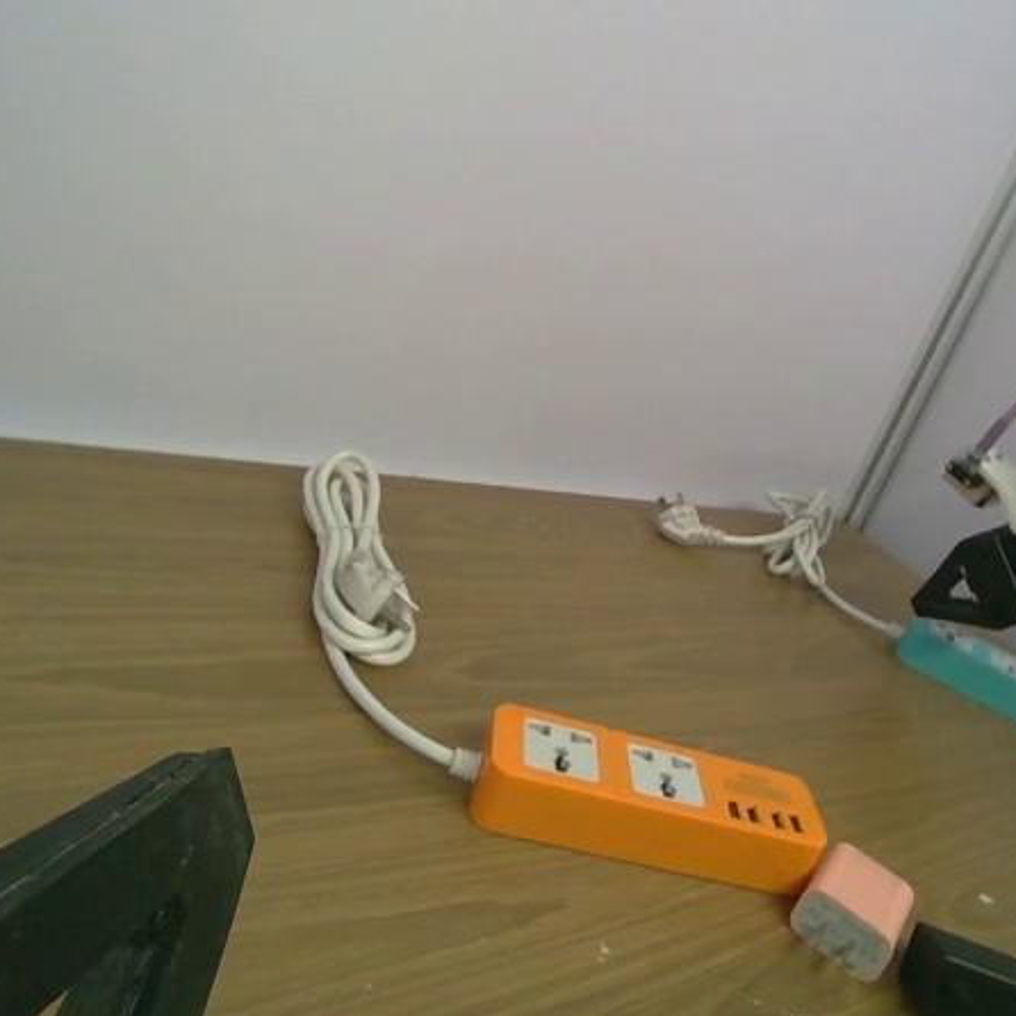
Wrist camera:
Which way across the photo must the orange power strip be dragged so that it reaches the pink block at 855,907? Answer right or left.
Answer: right
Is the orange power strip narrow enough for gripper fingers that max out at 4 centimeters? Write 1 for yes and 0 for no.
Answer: 0
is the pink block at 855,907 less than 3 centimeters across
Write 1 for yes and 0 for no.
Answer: 0
